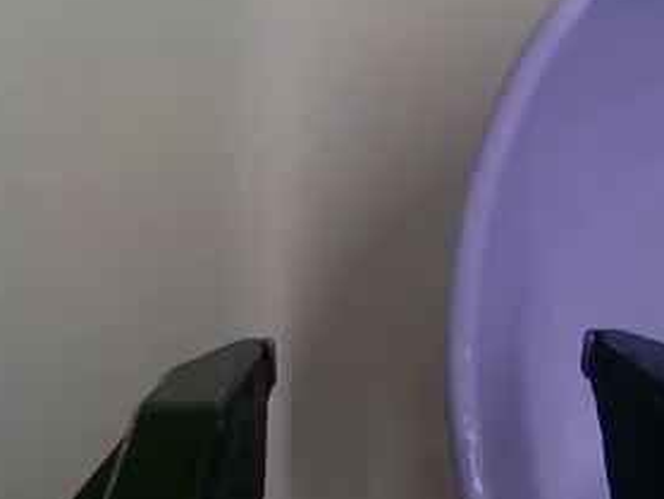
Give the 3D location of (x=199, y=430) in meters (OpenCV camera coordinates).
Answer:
(-0.010, 0.014, 0.075)

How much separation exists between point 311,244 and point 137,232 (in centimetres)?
2.5

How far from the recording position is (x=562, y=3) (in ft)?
0.280

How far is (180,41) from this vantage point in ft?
0.491

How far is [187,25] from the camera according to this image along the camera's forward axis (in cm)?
15.0

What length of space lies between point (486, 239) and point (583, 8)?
24mm

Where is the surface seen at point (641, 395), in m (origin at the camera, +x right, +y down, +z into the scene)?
(0.028, 0.013, 0.082)

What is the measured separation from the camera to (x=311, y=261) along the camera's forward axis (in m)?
0.137

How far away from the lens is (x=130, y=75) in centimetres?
14.8

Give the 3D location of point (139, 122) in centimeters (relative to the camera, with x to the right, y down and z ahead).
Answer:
(-2.9, -1.9, 14.5)

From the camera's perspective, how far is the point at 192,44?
14.9 cm

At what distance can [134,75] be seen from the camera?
14.8 centimetres

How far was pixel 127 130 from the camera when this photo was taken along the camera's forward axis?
0.475 ft

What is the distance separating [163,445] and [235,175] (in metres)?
0.073

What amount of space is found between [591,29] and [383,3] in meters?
0.064

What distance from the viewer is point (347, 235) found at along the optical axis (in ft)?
0.452
